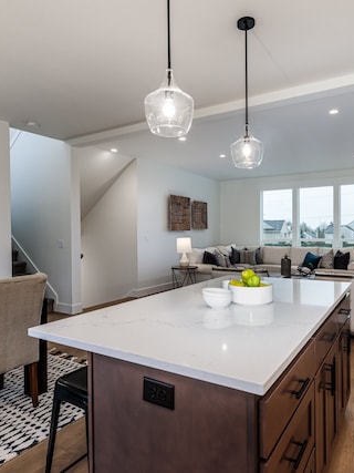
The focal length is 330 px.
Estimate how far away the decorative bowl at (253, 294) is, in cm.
168.0
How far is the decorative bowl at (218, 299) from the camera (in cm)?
161.5
